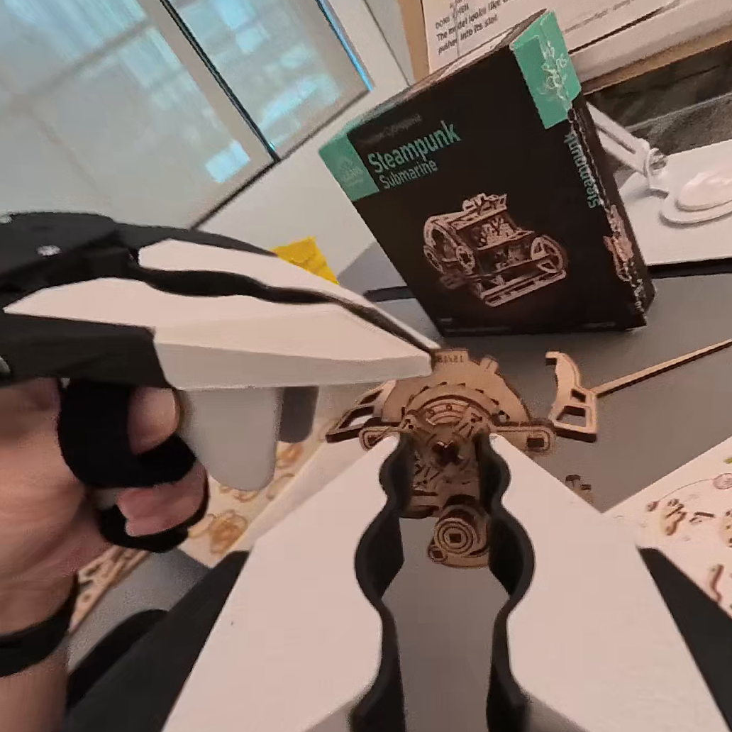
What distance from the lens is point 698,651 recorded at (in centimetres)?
6.4

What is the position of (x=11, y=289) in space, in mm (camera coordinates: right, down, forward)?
(-91, -17, 174)

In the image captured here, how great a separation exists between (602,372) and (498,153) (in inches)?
5.37

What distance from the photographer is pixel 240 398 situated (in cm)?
16.2

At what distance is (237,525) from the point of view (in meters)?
0.465

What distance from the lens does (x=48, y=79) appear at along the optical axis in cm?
282.3

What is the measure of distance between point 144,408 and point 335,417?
0.272m

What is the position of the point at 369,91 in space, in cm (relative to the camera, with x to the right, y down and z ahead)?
(6.4, -141.8, 348.8)

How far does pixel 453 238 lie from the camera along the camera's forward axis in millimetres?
413

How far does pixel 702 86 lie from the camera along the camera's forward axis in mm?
2828

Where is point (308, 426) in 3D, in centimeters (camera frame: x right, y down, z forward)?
(-1.8, 2.2, 19.7)

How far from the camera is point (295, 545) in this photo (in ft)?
0.309

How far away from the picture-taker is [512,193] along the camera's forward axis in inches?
13.75

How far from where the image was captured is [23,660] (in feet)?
0.793
